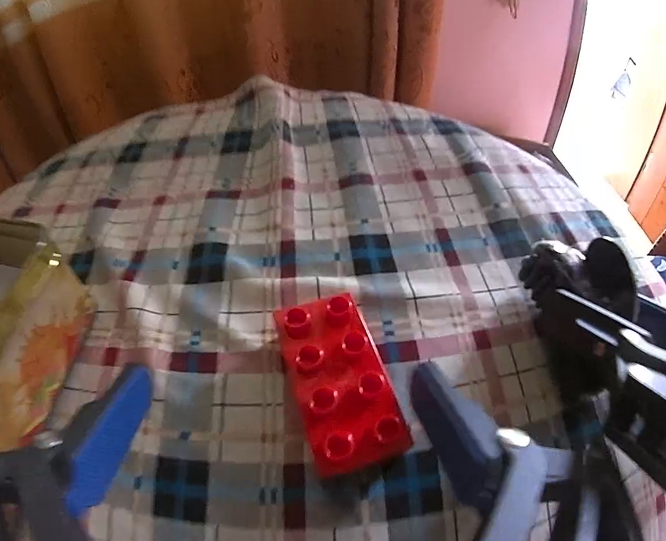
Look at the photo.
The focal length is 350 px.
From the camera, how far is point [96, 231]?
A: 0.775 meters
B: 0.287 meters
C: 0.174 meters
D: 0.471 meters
C
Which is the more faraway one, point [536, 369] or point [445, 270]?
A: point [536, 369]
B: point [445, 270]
B
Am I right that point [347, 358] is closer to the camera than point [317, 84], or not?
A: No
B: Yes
B
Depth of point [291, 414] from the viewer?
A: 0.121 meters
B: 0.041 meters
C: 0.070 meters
A
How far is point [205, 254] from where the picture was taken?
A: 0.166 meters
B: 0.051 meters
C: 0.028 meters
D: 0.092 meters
A
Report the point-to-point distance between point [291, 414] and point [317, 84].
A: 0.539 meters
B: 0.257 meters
A
